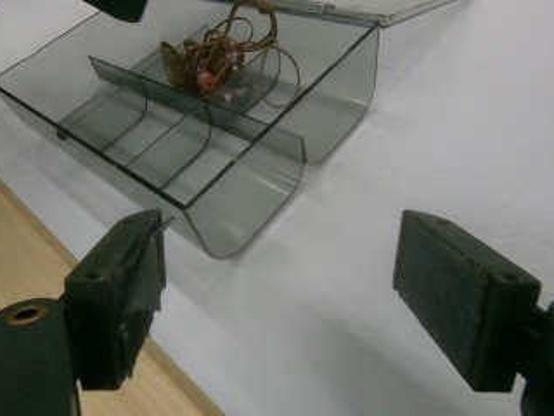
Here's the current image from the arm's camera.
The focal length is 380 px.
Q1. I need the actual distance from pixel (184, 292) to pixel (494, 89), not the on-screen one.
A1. 18.0 cm

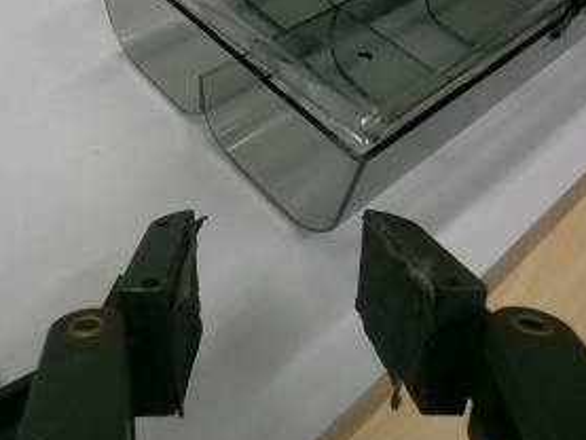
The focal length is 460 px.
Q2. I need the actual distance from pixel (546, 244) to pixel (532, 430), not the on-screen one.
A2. 14.4 cm

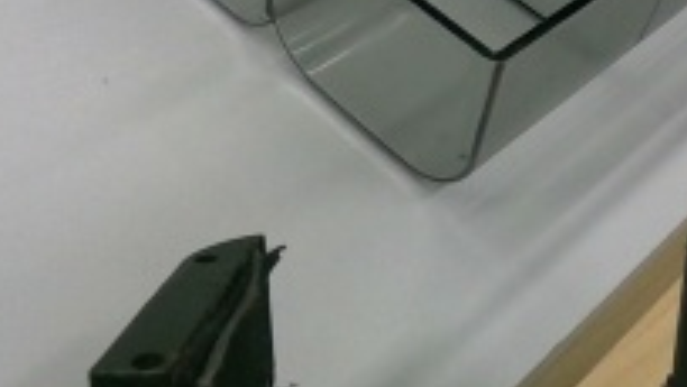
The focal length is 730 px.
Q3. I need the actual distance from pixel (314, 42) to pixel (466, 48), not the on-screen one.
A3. 4.8 cm

